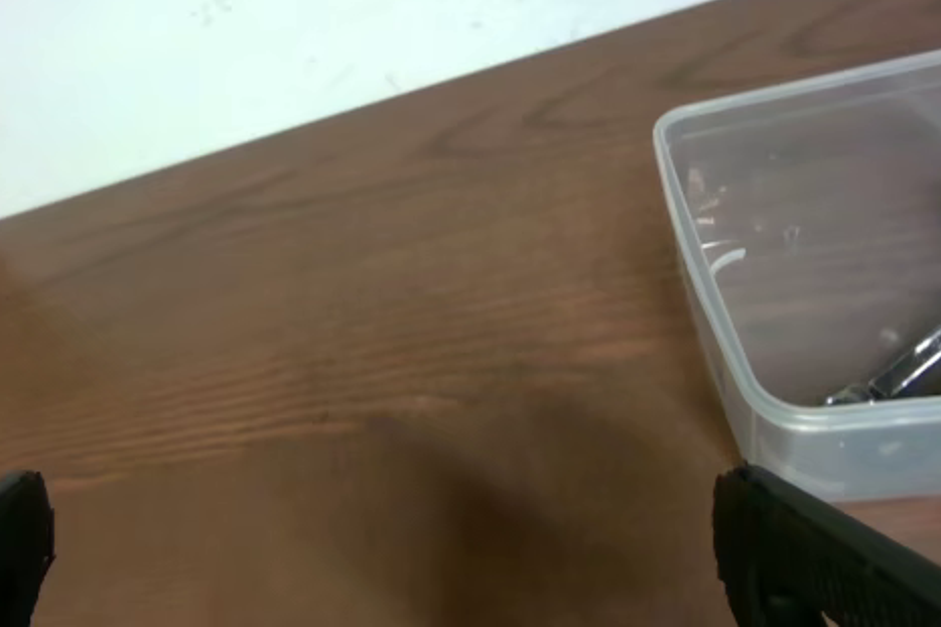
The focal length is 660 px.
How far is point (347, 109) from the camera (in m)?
0.64
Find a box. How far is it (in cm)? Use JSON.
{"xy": [817, 166], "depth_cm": 36.5}
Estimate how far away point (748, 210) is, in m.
0.39
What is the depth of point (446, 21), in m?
0.58
